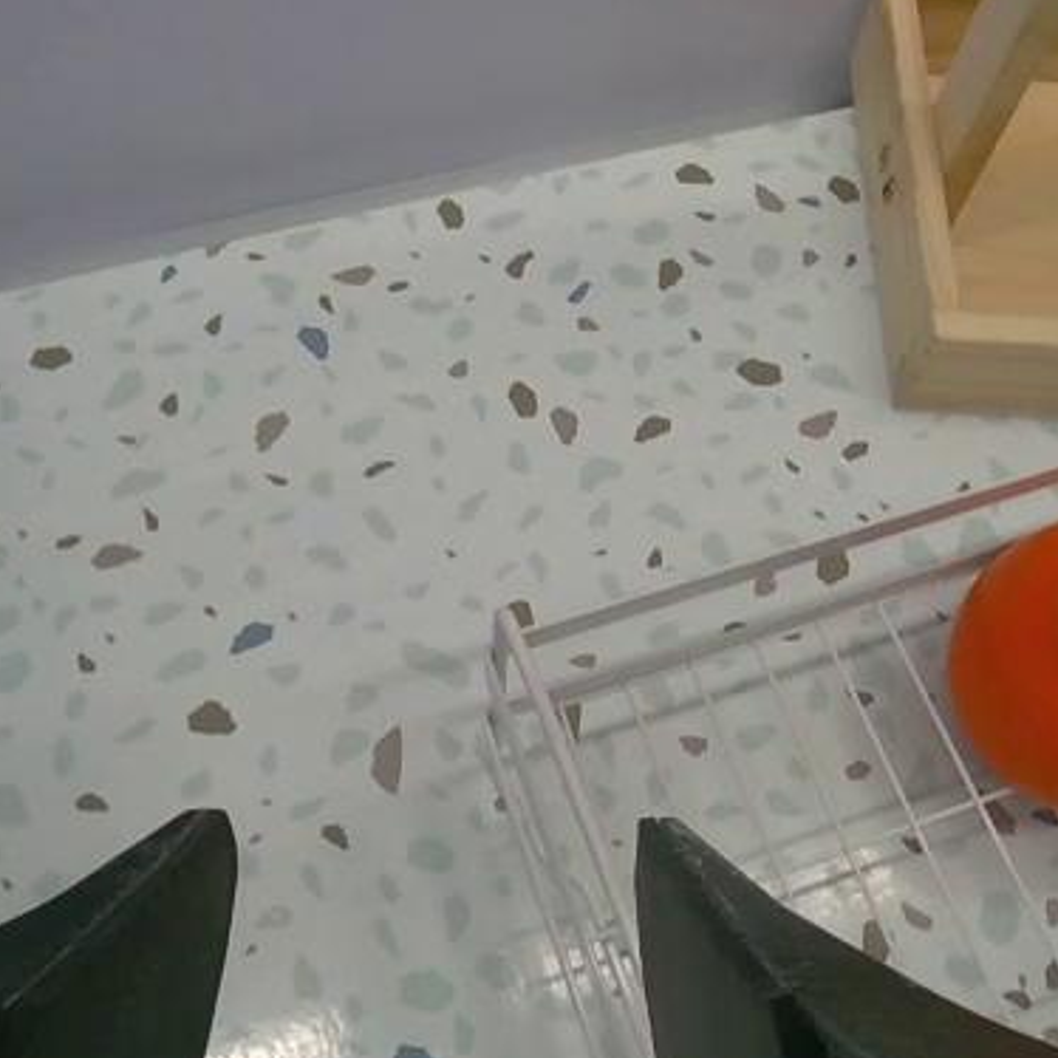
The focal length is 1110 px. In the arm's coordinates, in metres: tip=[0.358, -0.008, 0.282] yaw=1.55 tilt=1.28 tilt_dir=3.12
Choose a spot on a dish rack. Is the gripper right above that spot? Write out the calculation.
Dish rack: pixel (702, 711)
Going straight down, the gripper lands at: (469, 1046)
Error right in the picture ≈ 0.094 m
Error up in the picture ≈ 0.129 m
Picture right, in the arm's axes = (cos(yaw), sin(yaw)) = (cos(1.55), sin(1.55)) = (0.021, 1.000)
Picture up, in the arm's axes = (-sin(yaw), cos(yaw)) = (-1.000, 0.021)
Move = error right × picture right + error up × picture up = 0.094 × (0.021, 1.000) + 0.129 × (-1.000, 0.021) = (-0.127, 0.097) m
Target = tip + move = (0.358, -0.008) + (-0.127, 0.097) = (0.231, 0.089) m
Length of the move = √((-0.127)² + 0.097²) = 0.160 m
Lined up (within 0.02 m)? 0.160 ≥ 0.02, so no
